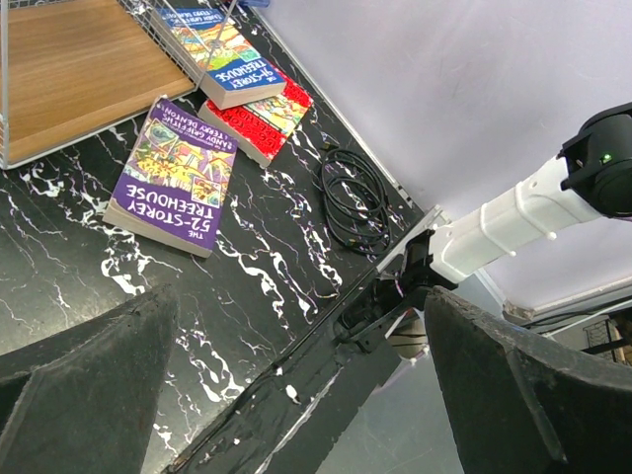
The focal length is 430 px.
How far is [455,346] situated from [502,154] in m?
0.73

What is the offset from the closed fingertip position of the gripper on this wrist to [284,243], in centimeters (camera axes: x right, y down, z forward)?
(-4.0, -1.0, 47.9)

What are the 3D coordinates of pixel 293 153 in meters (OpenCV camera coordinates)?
(-0.038, -0.141, 0.726)

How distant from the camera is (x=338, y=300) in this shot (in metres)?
0.64

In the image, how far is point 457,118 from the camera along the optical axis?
777mm

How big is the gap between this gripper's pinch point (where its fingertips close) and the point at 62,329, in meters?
0.38

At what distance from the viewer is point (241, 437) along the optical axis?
472mm

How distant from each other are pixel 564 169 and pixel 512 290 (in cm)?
51.3

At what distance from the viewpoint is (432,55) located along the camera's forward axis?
74.9 cm

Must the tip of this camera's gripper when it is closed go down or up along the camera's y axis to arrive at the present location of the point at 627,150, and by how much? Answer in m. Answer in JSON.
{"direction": "up", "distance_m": 0.093}

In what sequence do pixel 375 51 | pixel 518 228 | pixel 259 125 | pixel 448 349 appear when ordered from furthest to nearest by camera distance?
1. pixel 375 51
2. pixel 259 125
3. pixel 518 228
4. pixel 448 349

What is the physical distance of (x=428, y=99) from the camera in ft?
2.59

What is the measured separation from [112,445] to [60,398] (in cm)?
2.7

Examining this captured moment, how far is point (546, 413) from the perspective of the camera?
0.07m

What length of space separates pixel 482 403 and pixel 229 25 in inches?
30.38

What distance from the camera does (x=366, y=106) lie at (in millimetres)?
864

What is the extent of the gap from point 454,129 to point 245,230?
0.44 metres

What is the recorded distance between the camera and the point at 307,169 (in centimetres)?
72.8

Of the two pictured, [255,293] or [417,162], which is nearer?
[255,293]

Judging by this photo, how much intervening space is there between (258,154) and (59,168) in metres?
0.27

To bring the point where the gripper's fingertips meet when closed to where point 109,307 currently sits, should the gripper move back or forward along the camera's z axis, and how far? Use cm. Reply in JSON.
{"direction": "forward", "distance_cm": 30.5}

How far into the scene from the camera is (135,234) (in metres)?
0.51

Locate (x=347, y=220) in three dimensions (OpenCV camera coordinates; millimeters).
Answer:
(52, -27, 723)

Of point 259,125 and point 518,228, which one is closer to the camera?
point 518,228

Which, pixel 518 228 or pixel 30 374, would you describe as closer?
pixel 30 374

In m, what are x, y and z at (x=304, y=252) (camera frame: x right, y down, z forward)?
(-0.017, 0.023, 0.642)

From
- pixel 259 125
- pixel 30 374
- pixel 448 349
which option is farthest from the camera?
pixel 259 125
